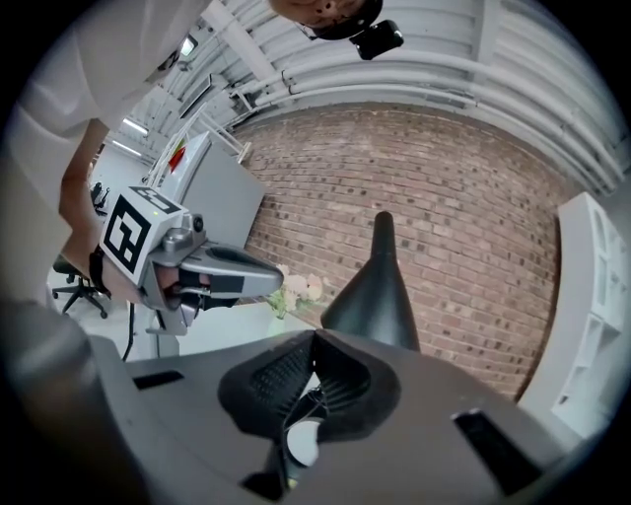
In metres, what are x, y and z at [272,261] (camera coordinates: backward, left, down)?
(-0.959, 0.288, 0.056)

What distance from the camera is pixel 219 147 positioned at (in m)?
0.599

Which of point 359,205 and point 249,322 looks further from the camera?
point 359,205

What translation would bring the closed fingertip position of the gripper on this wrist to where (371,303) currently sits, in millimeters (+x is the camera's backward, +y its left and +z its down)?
(-52, -69, 3)

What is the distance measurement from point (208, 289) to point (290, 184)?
104.3 cm

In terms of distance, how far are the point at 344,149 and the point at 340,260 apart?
773 mm

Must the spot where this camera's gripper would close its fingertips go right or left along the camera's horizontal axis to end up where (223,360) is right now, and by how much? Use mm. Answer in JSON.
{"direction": "left", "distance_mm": 34}

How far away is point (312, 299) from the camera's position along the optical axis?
400 millimetres

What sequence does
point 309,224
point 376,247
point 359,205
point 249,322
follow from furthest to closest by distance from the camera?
point 309,224 → point 359,205 → point 249,322 → point 376,247

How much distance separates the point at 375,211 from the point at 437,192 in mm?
373

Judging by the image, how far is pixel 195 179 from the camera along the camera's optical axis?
0.560 m

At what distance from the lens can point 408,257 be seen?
665 mm

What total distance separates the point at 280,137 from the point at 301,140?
0.288 metres

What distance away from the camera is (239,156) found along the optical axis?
1242 mm

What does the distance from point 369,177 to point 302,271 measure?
69.4cm

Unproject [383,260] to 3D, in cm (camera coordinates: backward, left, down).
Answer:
(-21.2, -10.0, 1.1)

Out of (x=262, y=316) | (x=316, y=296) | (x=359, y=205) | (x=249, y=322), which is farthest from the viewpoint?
(x=359, y=205)

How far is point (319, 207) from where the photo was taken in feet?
2.935

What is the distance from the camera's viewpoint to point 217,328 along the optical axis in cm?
47.2

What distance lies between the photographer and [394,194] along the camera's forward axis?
0.737 meters

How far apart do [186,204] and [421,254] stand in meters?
1.166

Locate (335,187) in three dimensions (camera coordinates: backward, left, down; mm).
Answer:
(-876, -120, -406)

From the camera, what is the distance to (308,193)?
0.944 m

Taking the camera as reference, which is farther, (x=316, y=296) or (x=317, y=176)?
(x=317, y=176)

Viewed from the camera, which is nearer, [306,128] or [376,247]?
[376,247]

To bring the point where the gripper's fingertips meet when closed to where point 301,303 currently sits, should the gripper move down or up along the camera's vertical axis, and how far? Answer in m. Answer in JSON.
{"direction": "down", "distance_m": 0.091}

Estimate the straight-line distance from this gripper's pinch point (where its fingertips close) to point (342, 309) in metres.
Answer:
0.073
